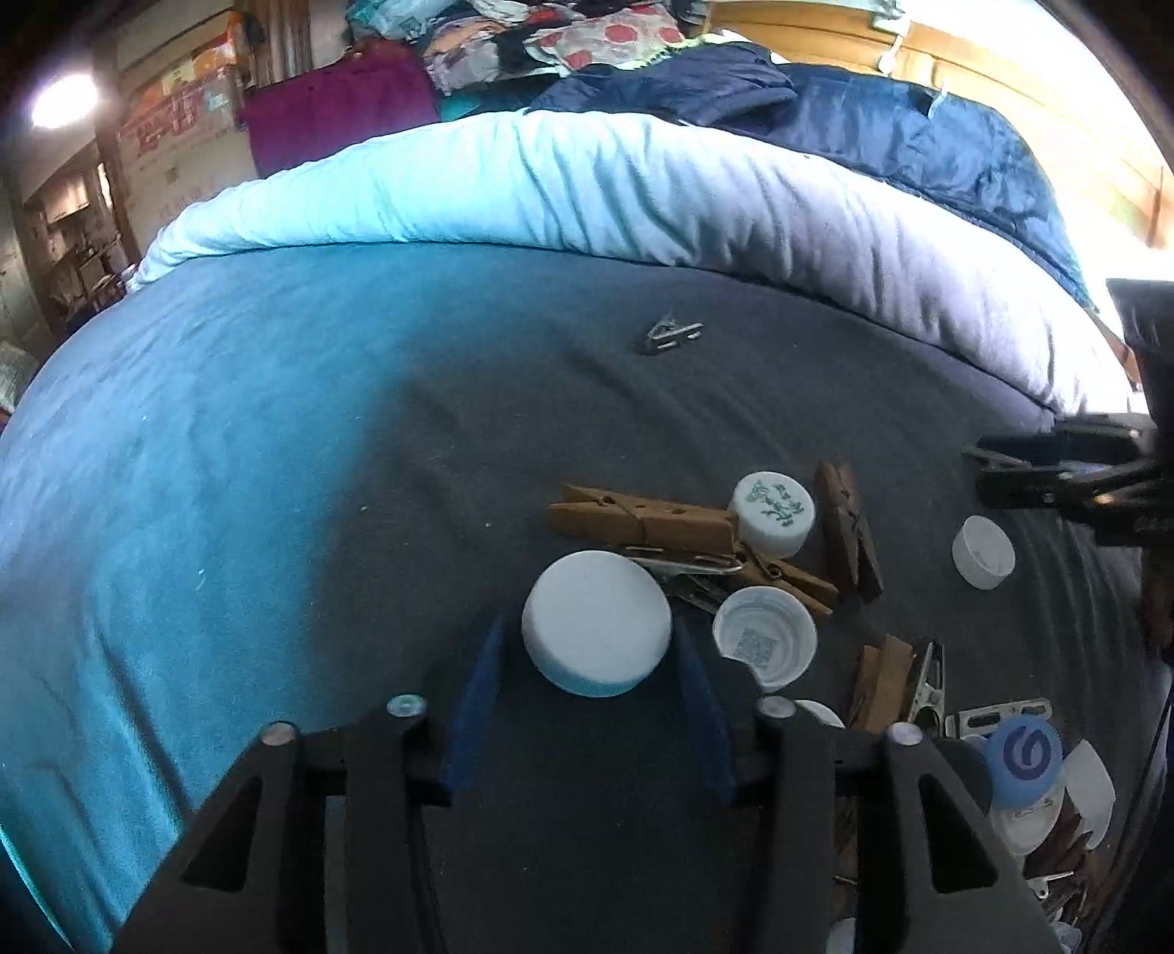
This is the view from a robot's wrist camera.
Quick check: width of the large white lid? Answer: 3.8 cm
Which of the rolled white quilt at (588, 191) and the dark blue bed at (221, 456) is at the front, depth-wise? Answer: the dark blue bed
How far does the printed white cap at (773, 512) lie from the point of view of this shot? Answer: 13.7 cm
Along the viewing direction, how far away is the upturned cap at (765, 637)? Answer: 11.4 cm
How far is the large white lid from where the picture was taken? Answer: 10.8 cm
